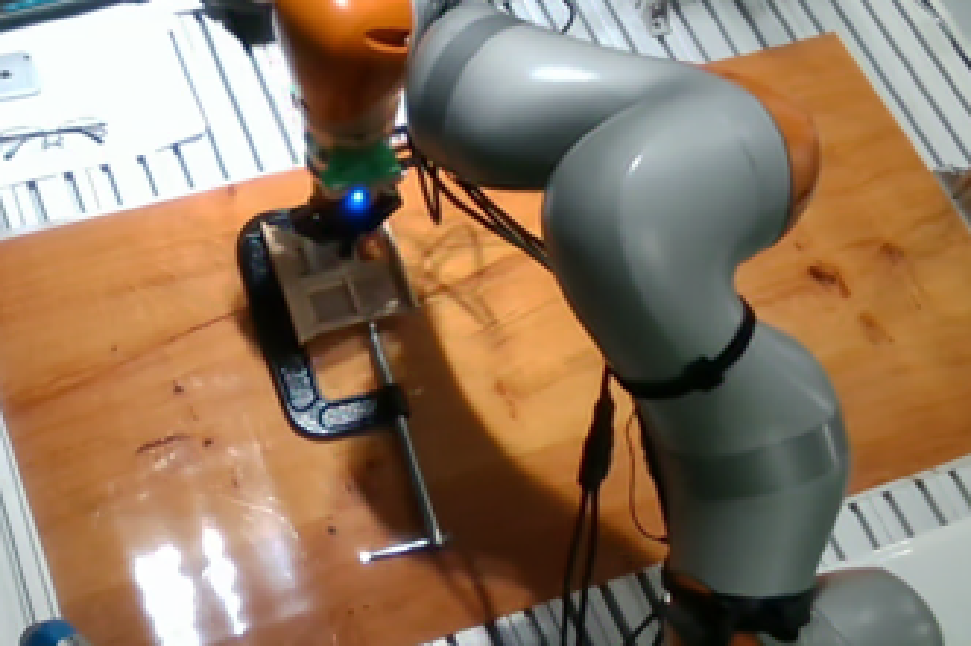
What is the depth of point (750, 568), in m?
0.94
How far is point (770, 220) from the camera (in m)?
0.91
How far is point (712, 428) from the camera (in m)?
0.93
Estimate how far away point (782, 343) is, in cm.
92.5
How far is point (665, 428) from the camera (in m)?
0.96
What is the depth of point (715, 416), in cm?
92.4
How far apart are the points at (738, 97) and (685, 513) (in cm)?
29.9
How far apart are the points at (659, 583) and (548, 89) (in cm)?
38.5
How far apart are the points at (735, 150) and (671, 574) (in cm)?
31.9
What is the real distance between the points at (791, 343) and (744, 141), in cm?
14.9
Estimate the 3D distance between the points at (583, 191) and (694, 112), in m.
0.10
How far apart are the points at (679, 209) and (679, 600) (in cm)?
29.9
